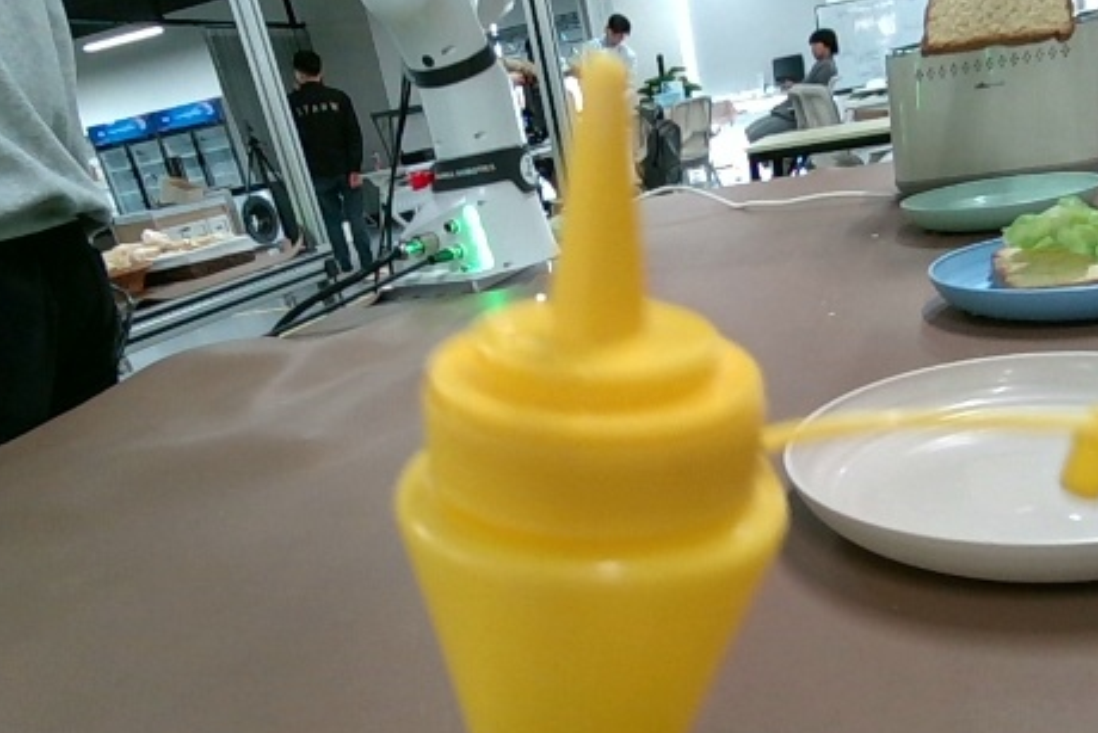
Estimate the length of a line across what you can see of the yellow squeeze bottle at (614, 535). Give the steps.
True size ~ 4.1 cm
Endpoints: (422, 590), (780, 488)
Size in pixels = sqrt((780 - 422)**2 + (590 - 488)**2) = 372 px
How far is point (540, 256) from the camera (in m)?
1.15
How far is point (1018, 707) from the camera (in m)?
0.26
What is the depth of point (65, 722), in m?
0.34
